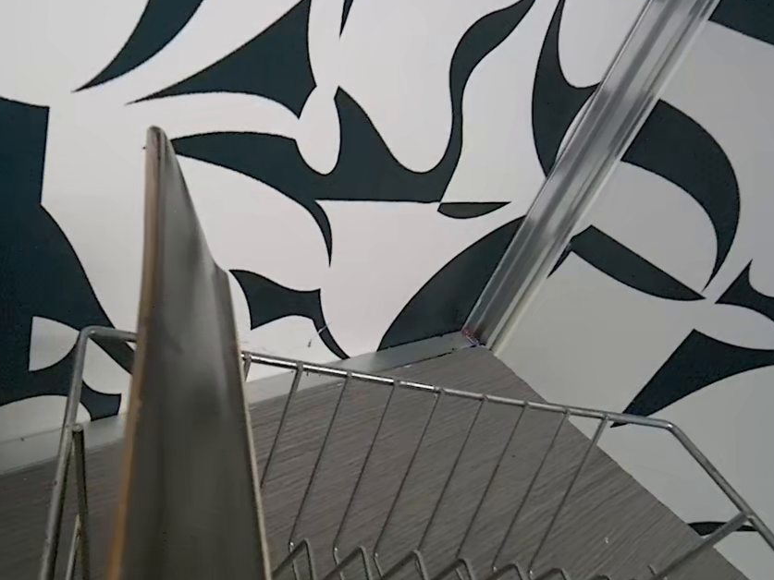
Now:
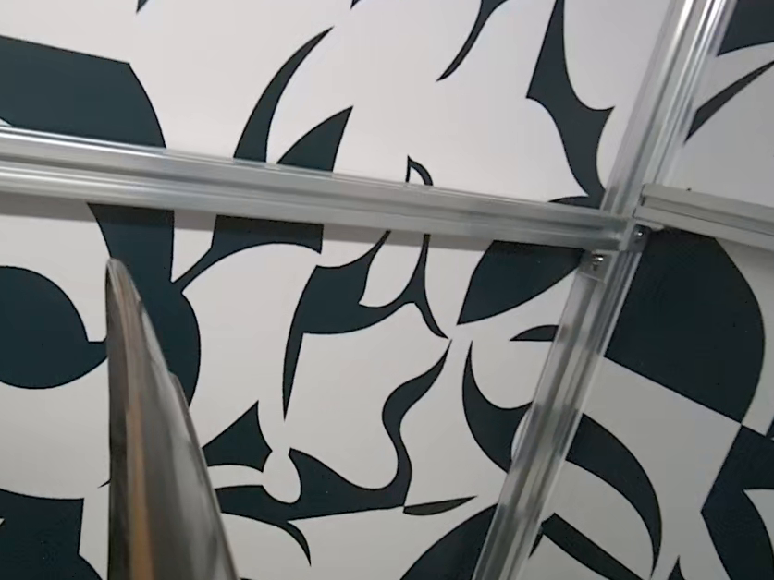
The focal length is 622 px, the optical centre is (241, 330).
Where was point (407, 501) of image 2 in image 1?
[444, 197]
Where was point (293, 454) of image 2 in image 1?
[339, 98]
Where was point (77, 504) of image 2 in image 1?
[40, 116]
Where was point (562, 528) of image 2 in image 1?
[598, 242]
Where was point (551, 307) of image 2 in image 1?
out of view
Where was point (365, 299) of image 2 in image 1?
out of view
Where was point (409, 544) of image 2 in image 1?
[432, 252]
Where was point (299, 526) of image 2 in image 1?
[326, 210]
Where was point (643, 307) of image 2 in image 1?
out of view
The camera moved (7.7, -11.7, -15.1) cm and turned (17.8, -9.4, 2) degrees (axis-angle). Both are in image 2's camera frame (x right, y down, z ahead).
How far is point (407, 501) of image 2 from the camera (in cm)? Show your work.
Same point in image 1: (444, 197)
Lens distortion: small, but non-square pixels can throw off triangulation
Depth by eye ≈ 62.8 cm
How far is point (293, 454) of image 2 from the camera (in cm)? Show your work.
Same point in image 1: (339, 98)
Lens distortion: small, but non-square pixels can throw off triangulation
Depth by eye ≈ 54.1 cm
